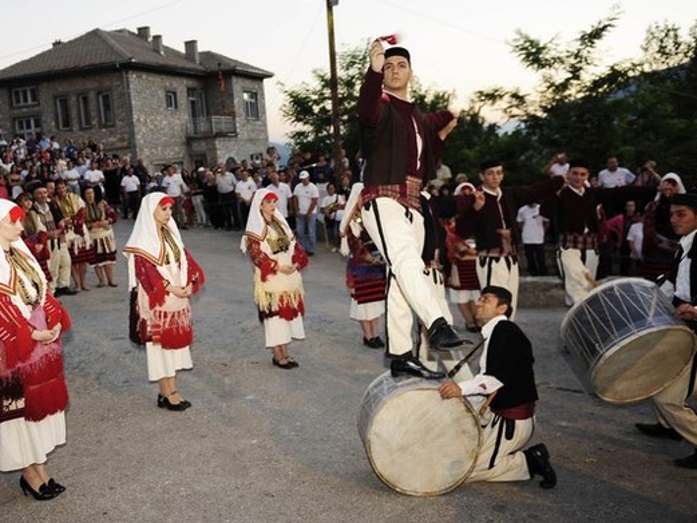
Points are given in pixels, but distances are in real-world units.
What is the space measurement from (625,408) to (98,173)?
1971 cm

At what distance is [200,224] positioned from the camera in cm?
2275

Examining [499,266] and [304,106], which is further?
[304,106]

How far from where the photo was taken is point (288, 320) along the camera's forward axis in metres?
7.86

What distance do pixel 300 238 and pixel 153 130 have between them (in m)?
23.1

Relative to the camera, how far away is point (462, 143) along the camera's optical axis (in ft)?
82.3

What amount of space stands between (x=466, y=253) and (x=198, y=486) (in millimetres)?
5113

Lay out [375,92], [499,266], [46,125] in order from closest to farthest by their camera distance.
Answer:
[375,92], [499,266], [46,125]

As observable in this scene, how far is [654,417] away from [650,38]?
147 feet

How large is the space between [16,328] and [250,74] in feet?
133

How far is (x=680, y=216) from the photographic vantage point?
518 cm

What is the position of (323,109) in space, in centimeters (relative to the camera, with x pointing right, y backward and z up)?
(-120, -3113, 721)

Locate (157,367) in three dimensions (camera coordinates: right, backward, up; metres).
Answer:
(-1.88, -6.44, -1.04)

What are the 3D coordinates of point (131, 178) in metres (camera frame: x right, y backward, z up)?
(-7.82, -23.65, 2.99)

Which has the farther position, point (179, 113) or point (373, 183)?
point (179, 113)

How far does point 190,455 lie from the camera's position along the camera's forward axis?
5.46 metres

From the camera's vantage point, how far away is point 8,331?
14.8 feet

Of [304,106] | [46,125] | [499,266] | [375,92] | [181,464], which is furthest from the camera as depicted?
[46,125]

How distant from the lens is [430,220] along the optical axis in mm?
4689

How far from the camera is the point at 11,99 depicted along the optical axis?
1488 inches

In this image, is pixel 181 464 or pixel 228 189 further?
pixel 228 189

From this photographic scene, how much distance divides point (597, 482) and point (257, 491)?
2.43 meters

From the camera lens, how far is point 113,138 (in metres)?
35.7
